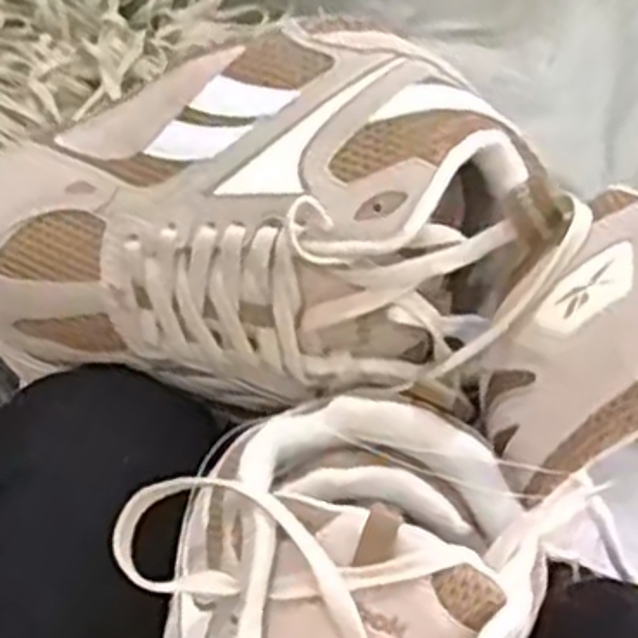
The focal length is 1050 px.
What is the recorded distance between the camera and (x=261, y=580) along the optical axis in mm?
333

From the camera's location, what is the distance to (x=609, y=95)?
39.28 inches

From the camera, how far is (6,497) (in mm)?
404

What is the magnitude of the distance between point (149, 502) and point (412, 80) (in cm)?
17.7

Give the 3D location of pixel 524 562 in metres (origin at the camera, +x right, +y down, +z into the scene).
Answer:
(0.071, 0.084, 0.361)

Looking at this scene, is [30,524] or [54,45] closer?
[30,524]

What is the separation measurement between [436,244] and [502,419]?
68 millimetres

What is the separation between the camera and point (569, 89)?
3.260ft

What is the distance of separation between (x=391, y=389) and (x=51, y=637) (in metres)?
0.161

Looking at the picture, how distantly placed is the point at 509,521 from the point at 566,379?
56 millimetres

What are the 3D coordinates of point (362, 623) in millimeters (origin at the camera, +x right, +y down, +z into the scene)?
(14, 95, 322)

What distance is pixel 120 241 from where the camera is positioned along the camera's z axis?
1.302ft

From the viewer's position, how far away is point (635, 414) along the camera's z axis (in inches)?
13.20

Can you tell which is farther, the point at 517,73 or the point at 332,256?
the point at 517,73

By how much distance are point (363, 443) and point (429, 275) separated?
6.4 cm

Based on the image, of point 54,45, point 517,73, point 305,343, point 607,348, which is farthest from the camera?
point 517,73

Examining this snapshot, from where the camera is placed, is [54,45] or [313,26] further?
[54,45]

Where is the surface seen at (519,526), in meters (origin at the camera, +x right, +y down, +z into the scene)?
(0.070, 0.073, 0.368)

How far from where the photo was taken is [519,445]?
0.370 metres

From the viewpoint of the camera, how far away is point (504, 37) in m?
1.038

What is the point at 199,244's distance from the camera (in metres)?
0.384

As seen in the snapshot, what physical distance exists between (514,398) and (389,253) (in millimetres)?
68

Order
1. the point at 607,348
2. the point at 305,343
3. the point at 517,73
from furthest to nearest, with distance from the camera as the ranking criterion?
the point at 517,73 > the point at 305,343 > the point at 607,348
